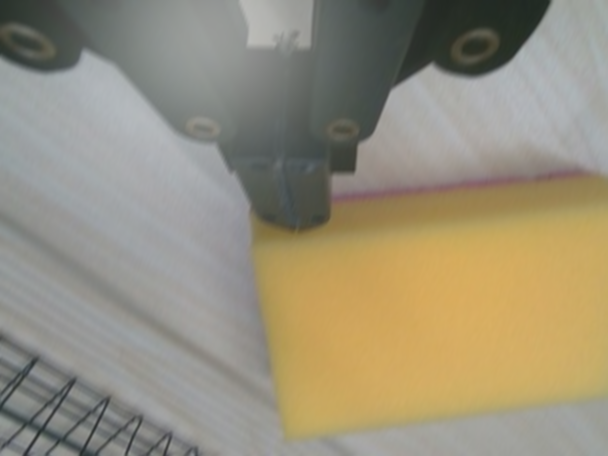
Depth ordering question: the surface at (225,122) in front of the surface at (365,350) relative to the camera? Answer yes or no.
Yes
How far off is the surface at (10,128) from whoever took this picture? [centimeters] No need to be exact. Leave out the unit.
12
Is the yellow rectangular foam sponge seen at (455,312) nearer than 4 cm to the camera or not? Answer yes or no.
No
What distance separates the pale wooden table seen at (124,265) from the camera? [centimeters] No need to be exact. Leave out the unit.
13
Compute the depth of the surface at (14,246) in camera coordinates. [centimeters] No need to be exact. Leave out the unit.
13
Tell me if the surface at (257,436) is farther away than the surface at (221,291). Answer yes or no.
Yes
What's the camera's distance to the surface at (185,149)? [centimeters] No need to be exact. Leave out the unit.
12
